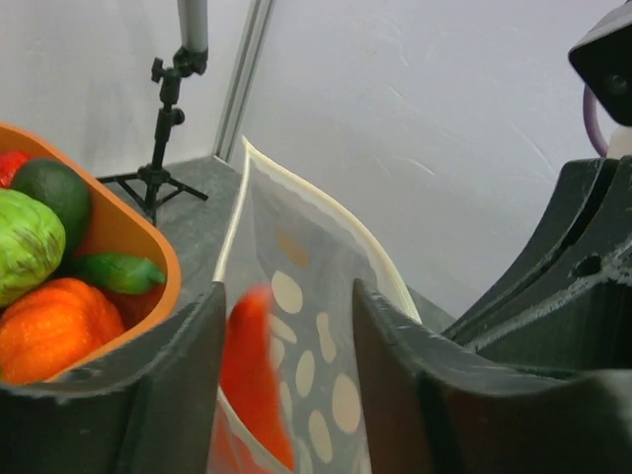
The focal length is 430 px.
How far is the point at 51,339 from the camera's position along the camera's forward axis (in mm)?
230

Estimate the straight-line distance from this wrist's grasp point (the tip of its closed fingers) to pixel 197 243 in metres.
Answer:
0.456

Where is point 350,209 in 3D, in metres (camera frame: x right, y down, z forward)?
(0.058, -0.047, 0.743)

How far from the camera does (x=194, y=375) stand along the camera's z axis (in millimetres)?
94

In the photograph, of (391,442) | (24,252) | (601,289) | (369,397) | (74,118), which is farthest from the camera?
(74,118)

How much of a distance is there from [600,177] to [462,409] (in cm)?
14.0

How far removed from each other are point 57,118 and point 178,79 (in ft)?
0.601

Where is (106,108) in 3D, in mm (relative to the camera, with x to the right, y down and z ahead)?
(-297, -182, 586)

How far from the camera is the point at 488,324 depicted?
147 mm

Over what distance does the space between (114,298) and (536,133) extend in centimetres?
54.3

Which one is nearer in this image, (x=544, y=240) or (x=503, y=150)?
(x=544, y=240)

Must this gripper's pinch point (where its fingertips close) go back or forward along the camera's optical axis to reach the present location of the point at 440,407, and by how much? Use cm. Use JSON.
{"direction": "back", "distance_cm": 9.0}

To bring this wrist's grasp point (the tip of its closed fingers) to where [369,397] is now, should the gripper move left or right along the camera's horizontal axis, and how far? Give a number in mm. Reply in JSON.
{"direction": "right", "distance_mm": 24}

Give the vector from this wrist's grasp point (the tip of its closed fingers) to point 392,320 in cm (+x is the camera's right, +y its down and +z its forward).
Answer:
(2.8, 0.1, -4.3)

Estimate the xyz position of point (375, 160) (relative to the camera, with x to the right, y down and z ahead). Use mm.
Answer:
(95, -123, 694)

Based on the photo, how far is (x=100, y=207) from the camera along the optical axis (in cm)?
31.8

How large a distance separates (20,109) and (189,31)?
225mm

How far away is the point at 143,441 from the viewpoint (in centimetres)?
6.2

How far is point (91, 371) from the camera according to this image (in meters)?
0.074

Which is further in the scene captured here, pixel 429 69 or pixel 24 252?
pixel 429 69

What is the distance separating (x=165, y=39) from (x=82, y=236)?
0.410m

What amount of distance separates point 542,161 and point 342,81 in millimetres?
316

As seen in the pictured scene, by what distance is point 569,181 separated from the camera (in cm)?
16.8

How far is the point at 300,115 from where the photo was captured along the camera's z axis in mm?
738

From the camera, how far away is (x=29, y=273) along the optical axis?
23.0 centimetres

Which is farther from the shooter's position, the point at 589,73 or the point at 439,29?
the point at 439,29

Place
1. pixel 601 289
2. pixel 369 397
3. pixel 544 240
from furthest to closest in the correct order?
1. pixel 544 240
2. pixel 601 289
3. pixel 369 397
